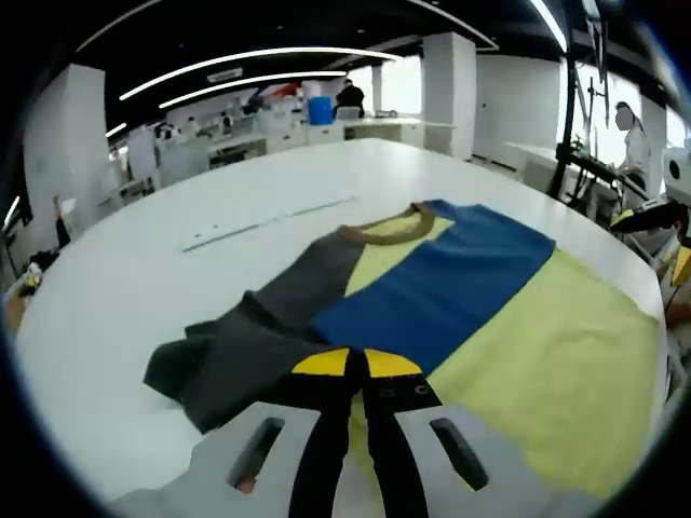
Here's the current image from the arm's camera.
Query: How far from the camera would you say point (199,110) is, in cm?
Result: 405
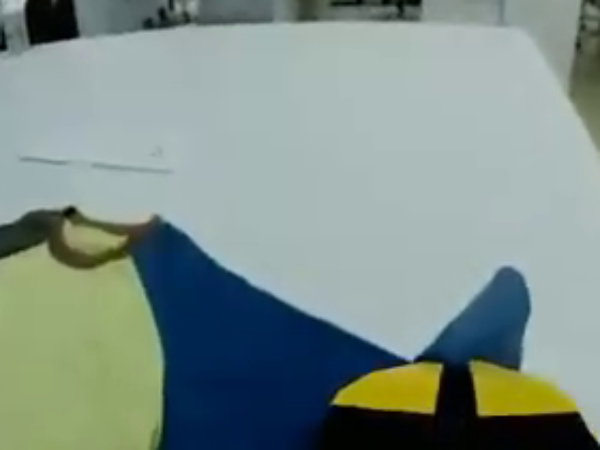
Query: How far from the camera would you say point (271,16) is, in cm?
Result: 172
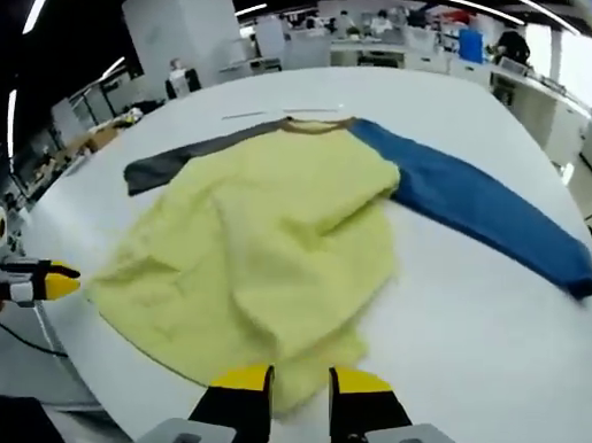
Query: How far from the camera would you say point (312,84) is, in cm?
Result: 66
